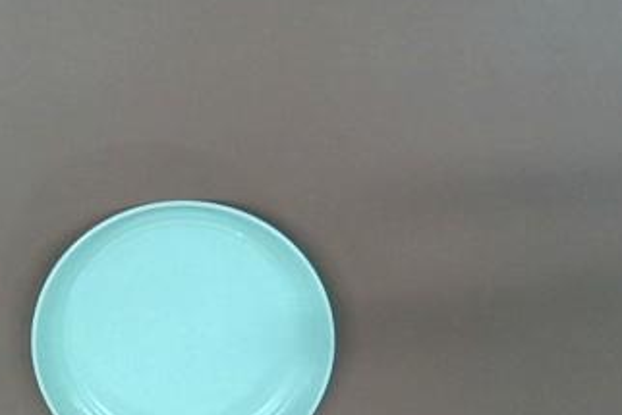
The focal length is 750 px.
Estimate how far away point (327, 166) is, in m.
0.488
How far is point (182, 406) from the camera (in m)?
0.522
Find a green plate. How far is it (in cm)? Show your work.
Location: (184, 340)
Opposite edges: (31, 341), (335, 341)
Size in pixels = 335 − 31 = 304 px
True size ≈ 19.9 cm
Depth = focal length × true size / size in pixels = 750 × 19.9 / 304 = 49.1 cm
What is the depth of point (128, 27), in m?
0.458
